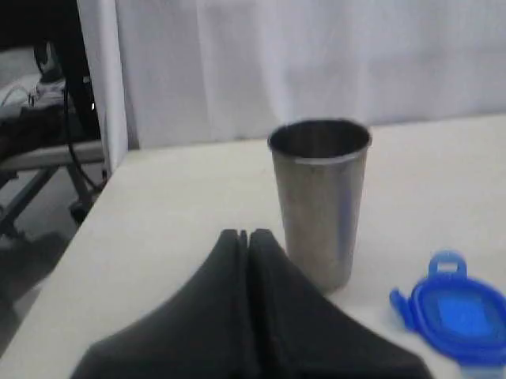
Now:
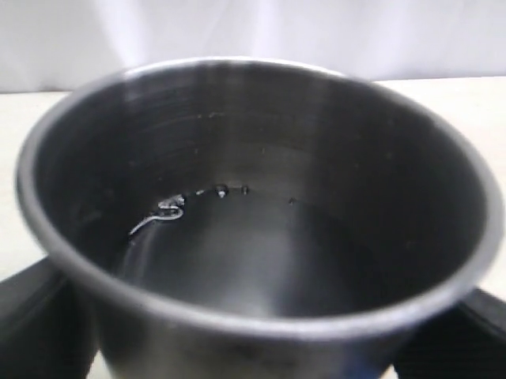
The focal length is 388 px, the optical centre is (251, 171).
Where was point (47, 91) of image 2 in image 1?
[239, 139]
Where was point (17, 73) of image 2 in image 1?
[226, 132]
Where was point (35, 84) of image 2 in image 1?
[233, 137]
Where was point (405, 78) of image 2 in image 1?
[479, 115]
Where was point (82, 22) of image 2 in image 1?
[259, 103]
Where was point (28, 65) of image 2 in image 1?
[231, 128]
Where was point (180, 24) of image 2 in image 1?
[311, 97]
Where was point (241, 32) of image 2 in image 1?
[348, 97]
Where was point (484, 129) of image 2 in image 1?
out of view
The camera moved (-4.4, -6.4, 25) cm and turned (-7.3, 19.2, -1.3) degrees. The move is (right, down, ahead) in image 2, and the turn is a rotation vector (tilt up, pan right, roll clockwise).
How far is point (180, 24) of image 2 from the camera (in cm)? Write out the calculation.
Same point in image 1: (311, 97)
Lens distortion: small
With the camera's turn undone = (311, 97) rotated by (7.3, -19.2, 1.3) degrees = (182, 43)
Shift in y = 43 - 24 = 19 px
Pixels from centre = 43 - 171 = -128 px
Depth = (focal length * move down - pixels from centre * move ahead) / shift = (388 * (-6.4) - (-128) * 25) / 19 = (-2483.2 - (-3200)) / 19 = 716.8 / 19 = 37.7 cm
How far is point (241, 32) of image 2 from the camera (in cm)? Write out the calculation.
Same point in image 1: (348, 97)
Lens distortion: small
With the camera's turn undone = (348, 97) rotated by (7.3, -19.2, 1.3) degrees = (219, 47)
Shift in x = 219 - 241 = -22 px
Pixels from centre = 219 - 251 = -32 px
Depth = (focal length * move right - pixels from centre * move ahead) / shift = (388 * (-4.4) - (-32) * 25) / (-22) = (-1707.2 - (-800)) / (-22) = -907.2 / (-22) = 41.2 cm
